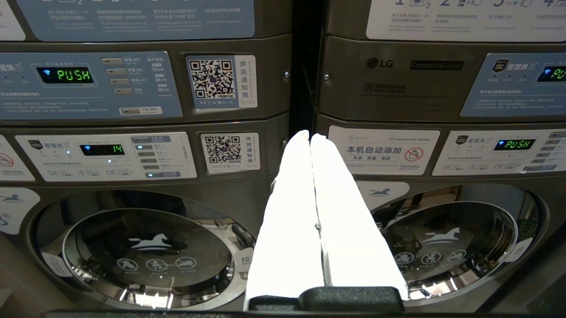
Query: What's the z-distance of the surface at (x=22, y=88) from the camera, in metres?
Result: around 0.423 m
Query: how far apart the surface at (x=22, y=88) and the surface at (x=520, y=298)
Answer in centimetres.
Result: around 140.2 cm
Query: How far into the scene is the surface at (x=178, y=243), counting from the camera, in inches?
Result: around 27.9 in
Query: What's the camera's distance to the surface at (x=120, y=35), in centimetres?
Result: around 38.0 cm
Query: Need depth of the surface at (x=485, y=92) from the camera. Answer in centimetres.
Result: around 44.6 cm
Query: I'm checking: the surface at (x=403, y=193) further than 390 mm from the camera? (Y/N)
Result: Y
